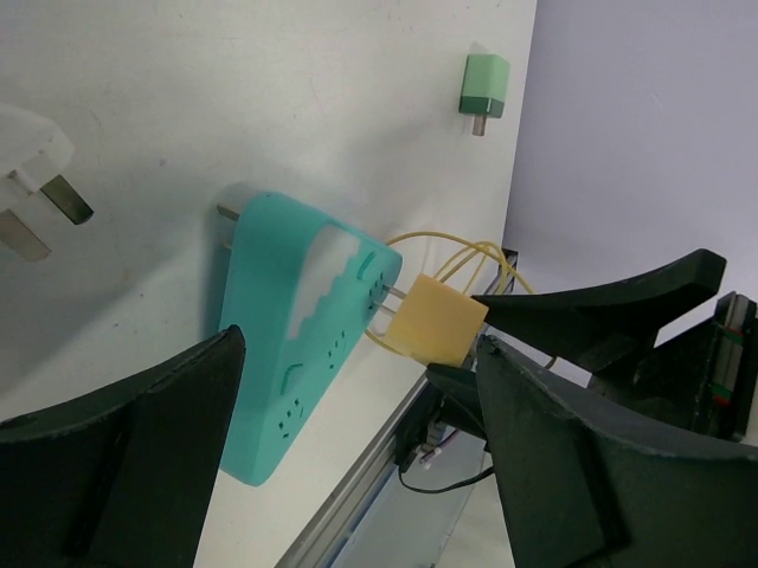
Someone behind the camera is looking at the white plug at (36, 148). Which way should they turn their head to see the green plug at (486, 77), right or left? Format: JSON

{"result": "right"}

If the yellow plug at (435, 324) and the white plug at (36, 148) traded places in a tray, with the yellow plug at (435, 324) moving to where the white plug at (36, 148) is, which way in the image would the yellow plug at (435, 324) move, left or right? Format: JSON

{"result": "left"}

